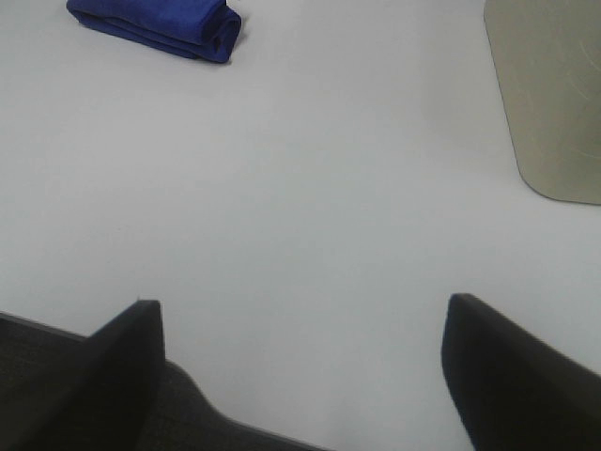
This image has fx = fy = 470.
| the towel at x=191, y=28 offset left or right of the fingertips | Left: 0.093 meters. |
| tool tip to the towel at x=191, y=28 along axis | 0.366 meters. |
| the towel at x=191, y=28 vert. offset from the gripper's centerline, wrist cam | Up: 0.072 meters. |
